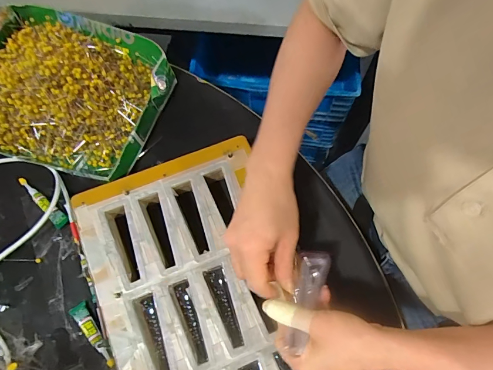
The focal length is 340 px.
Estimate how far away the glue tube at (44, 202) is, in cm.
42.8
